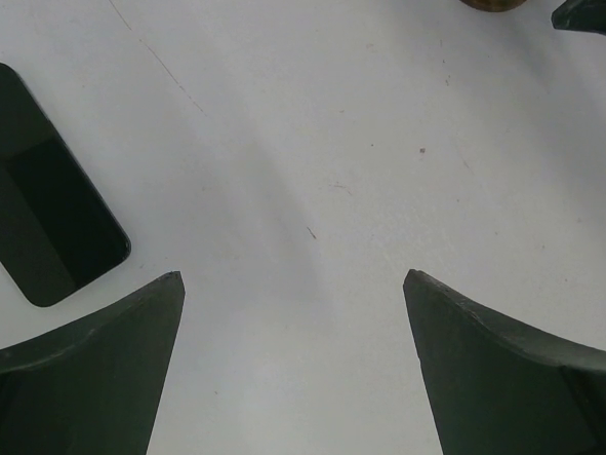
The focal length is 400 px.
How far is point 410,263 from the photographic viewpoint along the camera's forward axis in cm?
29.5

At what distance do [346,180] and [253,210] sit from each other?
0.228 feet

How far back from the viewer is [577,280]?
0.318 m

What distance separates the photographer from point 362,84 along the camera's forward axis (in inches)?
11.60

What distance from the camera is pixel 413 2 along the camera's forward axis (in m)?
0.305

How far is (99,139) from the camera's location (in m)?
0.262

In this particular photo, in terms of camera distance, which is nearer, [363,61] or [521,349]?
[521,349]

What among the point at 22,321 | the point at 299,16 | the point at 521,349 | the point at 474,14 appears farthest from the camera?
the point at 474,14

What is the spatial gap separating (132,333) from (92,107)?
8.39 inches

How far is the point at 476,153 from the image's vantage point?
0.308 m

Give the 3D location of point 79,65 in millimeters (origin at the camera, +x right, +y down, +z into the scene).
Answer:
(-148, -108, 262)

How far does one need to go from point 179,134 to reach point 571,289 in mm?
321

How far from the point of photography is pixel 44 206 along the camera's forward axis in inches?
9.82

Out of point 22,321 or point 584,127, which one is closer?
point 22,321

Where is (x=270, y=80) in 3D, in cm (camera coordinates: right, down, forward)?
(-2.3, -10.4, 28.3)

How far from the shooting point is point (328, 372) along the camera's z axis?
281 millimetres

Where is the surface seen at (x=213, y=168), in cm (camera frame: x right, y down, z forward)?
(-6.1, -4.0, 27.4)

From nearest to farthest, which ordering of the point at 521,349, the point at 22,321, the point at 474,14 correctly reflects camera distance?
the point at 521,349, the point at 22,321, the point at 474,14

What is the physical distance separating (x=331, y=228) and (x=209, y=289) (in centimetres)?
9.4

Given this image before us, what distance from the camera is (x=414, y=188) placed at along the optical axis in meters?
0.298

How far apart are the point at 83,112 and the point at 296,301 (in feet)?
0.625

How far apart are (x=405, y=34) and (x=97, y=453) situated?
12.43 inches

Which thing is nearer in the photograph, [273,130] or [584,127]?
[273,130]
